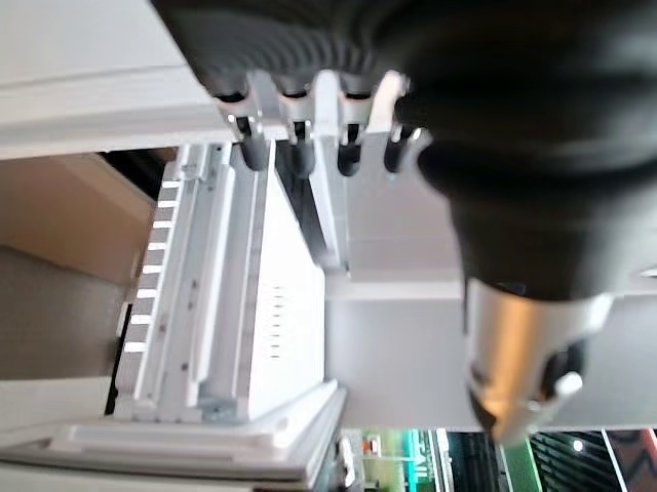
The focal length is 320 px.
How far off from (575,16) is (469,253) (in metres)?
0.044

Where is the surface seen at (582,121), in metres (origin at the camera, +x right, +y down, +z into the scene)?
(0.035, -0.020, 0.046)

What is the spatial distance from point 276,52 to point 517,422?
12.5 cm

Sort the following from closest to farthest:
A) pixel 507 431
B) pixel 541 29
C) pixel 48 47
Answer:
pixel 541 29 < pixel 507 431 < pixel 48 47

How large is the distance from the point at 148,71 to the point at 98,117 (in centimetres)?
8.1

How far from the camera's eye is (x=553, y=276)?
66 mm

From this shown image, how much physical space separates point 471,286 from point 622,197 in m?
0.035

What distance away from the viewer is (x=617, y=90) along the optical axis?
43 mm

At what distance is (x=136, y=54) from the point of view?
0.243 metres

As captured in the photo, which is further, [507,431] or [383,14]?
[507,431]

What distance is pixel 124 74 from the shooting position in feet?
0.856

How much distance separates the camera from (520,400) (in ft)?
0.318

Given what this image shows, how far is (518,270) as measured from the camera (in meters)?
0.068

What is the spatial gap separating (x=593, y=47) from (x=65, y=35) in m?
0.325

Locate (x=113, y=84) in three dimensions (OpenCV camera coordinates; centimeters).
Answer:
(-18.6, -15.1, 27.0)

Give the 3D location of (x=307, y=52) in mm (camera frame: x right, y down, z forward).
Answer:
(-6, -43, 65)

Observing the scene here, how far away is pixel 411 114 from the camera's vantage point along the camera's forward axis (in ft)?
0.201

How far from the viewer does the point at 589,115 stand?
0.045 m

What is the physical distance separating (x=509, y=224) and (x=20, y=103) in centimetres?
41.4

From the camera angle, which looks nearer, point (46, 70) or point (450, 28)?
point (450, 28)

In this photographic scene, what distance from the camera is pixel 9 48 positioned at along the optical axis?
0.775ft

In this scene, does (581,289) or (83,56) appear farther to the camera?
(83,56)

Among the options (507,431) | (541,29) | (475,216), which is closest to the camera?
(541,29)
